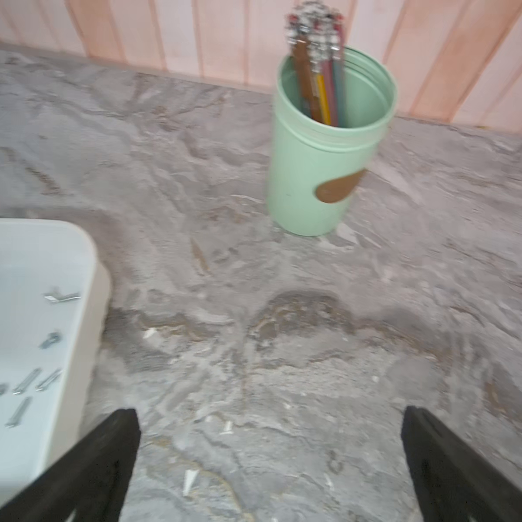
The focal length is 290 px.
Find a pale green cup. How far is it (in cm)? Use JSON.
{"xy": [320, 153], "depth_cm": 25.6}
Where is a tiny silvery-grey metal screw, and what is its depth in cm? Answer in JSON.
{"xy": [15, 419], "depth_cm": 27.0}
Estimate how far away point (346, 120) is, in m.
0.281
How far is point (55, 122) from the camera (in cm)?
42.9
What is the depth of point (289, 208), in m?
0.339
